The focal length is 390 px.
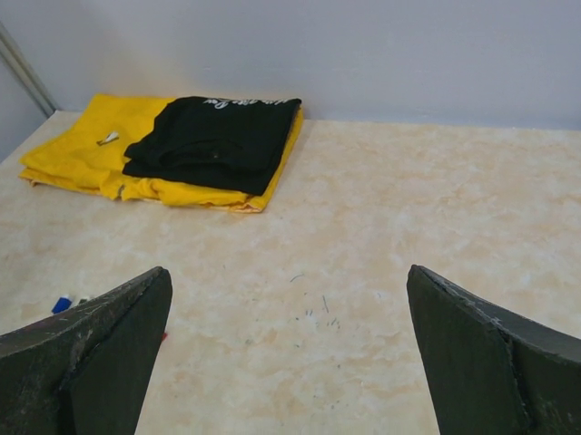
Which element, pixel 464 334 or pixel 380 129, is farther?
pixel 380 129

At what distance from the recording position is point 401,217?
549 mm

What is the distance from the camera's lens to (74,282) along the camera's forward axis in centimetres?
57.0

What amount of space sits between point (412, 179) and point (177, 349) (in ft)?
1.334

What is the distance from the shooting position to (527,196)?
21.15 inches

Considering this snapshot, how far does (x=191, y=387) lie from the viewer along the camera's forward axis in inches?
17.36

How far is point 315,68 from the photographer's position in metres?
0.679

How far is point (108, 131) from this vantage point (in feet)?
2.591

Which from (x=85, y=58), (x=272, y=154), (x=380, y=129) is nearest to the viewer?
(x=272, y=154)

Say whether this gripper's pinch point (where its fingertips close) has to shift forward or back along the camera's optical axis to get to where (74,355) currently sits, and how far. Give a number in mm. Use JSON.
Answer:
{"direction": "back", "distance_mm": 65}

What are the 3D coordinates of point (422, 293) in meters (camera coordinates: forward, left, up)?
(0.131, -0.045, -0.026)

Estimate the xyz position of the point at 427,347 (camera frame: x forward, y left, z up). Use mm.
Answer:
(127, -45, -43)

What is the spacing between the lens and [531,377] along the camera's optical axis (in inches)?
2.79

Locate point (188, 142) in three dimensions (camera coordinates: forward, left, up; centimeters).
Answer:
(67.3, 17.3, 12.7)

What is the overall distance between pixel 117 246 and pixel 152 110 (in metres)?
0.322

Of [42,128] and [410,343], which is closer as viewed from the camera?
[410,343]

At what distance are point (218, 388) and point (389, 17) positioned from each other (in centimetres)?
56.0

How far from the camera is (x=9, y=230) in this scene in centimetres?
67.0

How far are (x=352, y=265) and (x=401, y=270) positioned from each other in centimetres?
6.2

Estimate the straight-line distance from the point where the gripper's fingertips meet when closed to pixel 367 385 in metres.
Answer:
0.316

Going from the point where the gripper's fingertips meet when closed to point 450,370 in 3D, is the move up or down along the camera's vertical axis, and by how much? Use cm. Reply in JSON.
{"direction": "down", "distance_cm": 2.1}

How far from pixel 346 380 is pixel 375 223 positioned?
0.221 m

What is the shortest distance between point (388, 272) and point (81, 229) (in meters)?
0.490

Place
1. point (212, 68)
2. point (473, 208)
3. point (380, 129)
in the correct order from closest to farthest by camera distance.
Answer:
1. point (473, 208)
2. point (380, 129)
3. point (212, 68)

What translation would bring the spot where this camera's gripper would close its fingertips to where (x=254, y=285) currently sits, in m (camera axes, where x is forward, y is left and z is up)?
(0.367, 0.046, -0.068)

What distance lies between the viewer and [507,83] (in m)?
0.600

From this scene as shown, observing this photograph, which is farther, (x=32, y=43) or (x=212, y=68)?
(x=32, y=43)
